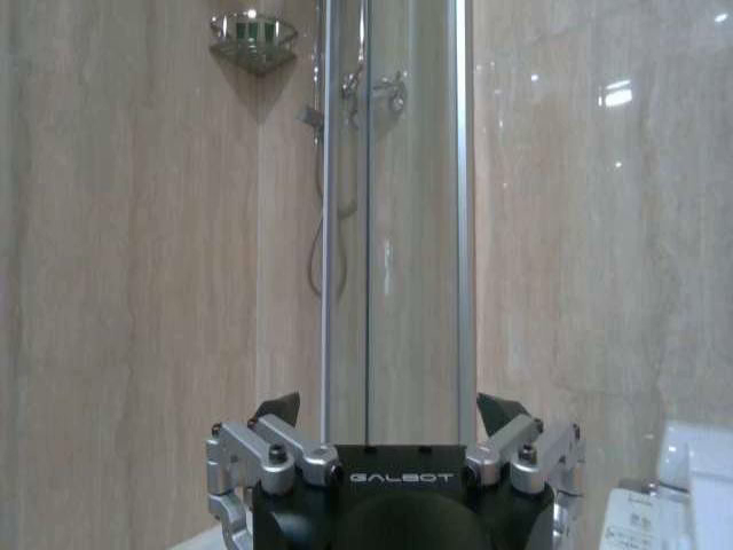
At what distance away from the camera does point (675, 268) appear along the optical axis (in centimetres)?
68.0

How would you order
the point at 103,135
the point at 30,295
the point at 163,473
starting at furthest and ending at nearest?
the point at 163,473 → the point at 103,135 → the point at 30,295

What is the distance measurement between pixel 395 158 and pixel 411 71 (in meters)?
0.187

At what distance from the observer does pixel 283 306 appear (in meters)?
1.325

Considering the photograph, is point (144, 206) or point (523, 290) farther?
point (144, 206)

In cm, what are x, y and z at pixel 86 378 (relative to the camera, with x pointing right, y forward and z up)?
(-77.3, 100.3, -20.1)

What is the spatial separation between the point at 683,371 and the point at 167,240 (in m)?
1.330

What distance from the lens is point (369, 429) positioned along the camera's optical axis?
1.081 m

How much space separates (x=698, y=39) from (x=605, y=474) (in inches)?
24.93

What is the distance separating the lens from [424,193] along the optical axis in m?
1.016

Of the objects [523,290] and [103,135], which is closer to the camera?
[523,290]

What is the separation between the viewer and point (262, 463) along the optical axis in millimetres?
135

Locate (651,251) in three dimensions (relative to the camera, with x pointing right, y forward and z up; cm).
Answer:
(52.8, 70.2, 4.0)

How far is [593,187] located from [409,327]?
499mm

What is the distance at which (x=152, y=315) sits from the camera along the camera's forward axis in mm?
1144

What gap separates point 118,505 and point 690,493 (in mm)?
1296

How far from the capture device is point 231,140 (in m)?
1.364

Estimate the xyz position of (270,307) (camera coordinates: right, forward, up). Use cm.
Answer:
(-36.7, 136.3, -7.6)

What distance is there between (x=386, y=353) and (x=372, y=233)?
268mm

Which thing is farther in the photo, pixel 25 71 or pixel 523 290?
pixel 25 71

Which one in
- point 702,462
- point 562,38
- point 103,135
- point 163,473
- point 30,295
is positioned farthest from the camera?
point 163,473

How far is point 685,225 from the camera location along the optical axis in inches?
26.56

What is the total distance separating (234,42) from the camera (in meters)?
1.322
